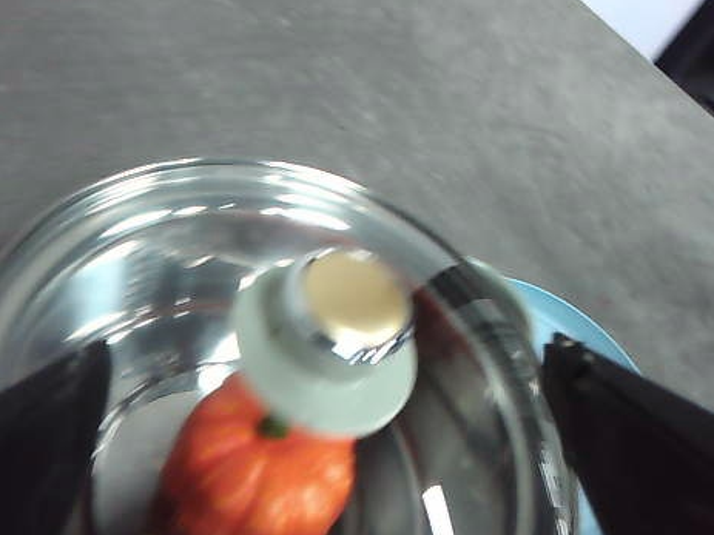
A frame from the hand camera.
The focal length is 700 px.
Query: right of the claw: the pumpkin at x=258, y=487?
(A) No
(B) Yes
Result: A
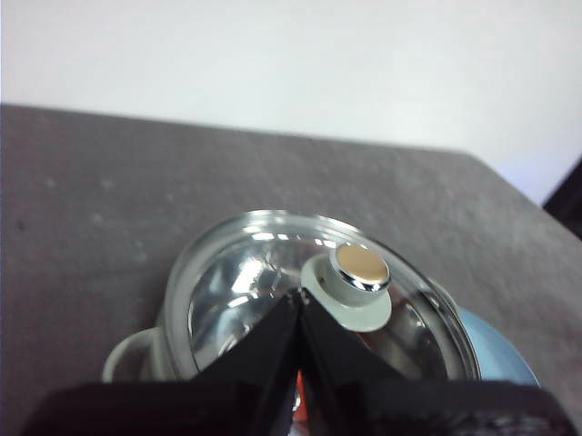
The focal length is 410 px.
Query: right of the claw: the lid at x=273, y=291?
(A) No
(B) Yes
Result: A
